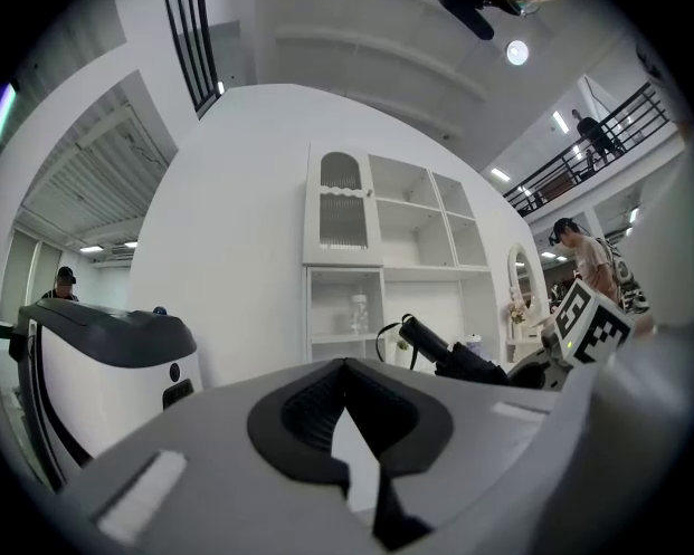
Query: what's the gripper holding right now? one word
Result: Nothing
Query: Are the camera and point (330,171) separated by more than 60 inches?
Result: no
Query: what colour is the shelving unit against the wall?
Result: The shelving unit is white.
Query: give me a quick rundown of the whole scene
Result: Fisheye wrist view of a bright indoor space with a white wall and a cabinet with open shelves and an arched door ahead. There's a second device with a black-and-white marker cube on the right and a bulky machine on the left. A few people are around, including one up on a railed balcony.
